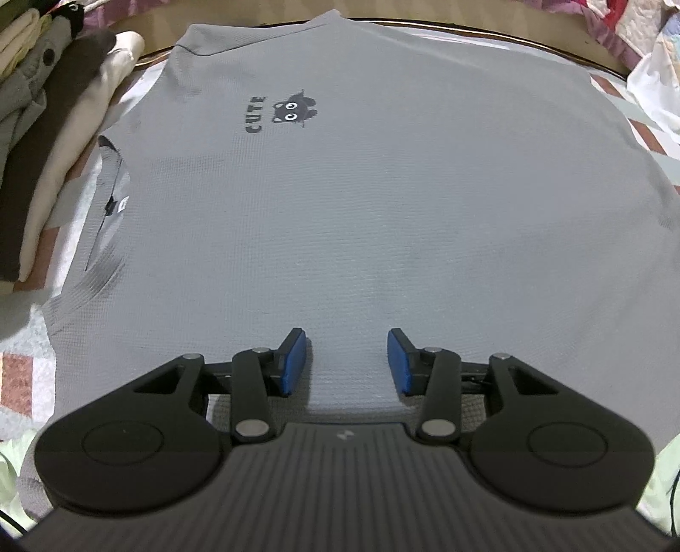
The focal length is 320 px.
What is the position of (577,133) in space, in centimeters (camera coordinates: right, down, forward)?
(26.0, -14.3, 25.7)

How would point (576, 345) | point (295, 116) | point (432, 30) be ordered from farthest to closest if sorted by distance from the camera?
point (432, 30), point (295, 116), point (576, 345)

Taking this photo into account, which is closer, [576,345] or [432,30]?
[576,345]

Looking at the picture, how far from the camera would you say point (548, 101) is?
0.28 meters

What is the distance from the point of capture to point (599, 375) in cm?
15.1

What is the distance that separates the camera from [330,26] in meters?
0.31

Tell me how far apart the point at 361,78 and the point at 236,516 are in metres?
0.33

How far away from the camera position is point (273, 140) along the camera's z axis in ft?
0.80

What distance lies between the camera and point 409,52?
30.3cm

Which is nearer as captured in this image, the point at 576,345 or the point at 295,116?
the point at 576,345

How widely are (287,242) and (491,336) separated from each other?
0.457ft

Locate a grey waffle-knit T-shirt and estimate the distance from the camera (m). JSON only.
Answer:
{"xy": [361, 204], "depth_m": 0.213}

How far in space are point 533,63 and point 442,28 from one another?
0.504 feet

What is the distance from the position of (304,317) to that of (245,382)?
0.326 ft

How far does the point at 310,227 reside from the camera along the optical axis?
206 millimetres

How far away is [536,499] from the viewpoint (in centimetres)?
3.4

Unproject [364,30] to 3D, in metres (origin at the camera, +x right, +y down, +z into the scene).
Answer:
(0.028, -0.287, 0.314)

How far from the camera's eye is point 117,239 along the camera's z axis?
21.0 centimetres
